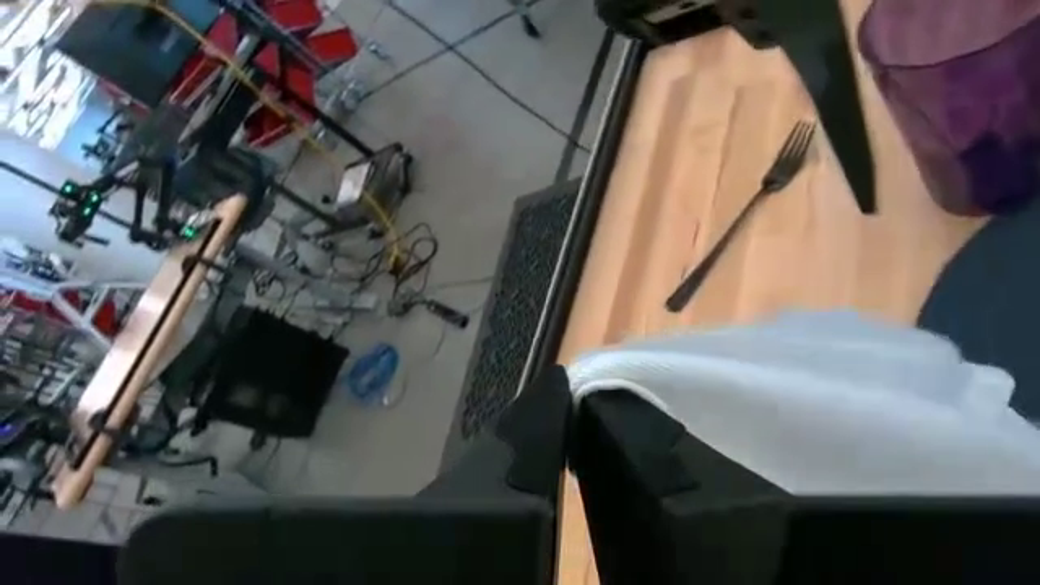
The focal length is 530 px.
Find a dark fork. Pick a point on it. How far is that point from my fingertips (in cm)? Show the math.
Where the fingertips would meet: at (573, 389), depth ≈ 11.0 cm
Dark fork: at (740, 220), depth ≈ 49.0 cm
Forward = object depth - fingertip depth = 49.0 - 11.0 = 38.0 cm
Right of the fingertips ≈ 19.1 cm
Down from the fingertips ≈ -9.2 cm
Straight-line distance = sqrt(forward^2 + right^2 + down^2) = sqrt(38.0^2 + 19.1^2 + (-9.2)^2) = 43.5 cm
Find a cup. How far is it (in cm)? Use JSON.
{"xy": [959, 98], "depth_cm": 27.9}
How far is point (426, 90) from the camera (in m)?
3.450
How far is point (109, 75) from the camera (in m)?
2.155
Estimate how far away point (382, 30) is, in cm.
462.3
